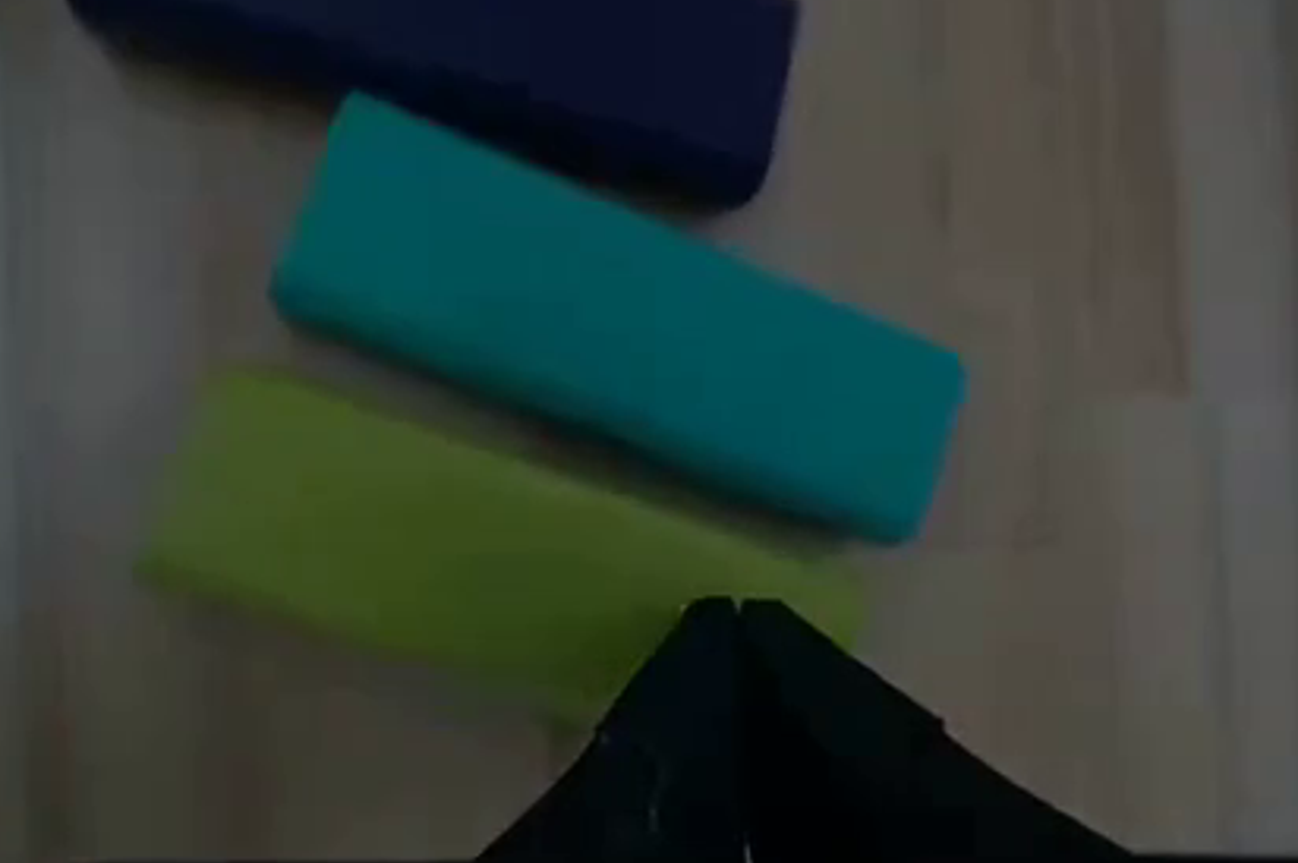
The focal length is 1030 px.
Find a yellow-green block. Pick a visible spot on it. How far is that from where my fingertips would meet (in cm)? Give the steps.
Where the fingertips would meet: pixel (738, 648), depth ≈ 10.9 cm
Yellow-green block: pixel (474, 562), depth ≈ 10.6 cm
Ahead = object depth - fingertip depth = 10.6 - 10.9 = -0.3 cm
Right of the fingertips ≈ -2.7 cm
Down from the fingertips ≈ -0.9 cm
Straight-line distance = √(ahead² + right² + down²) = √((-0.3)² + (-2.7)² + (-0.9)²) = 2.9 cm
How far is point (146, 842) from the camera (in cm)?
11.0
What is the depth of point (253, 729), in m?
0.113
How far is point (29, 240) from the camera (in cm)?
11.0
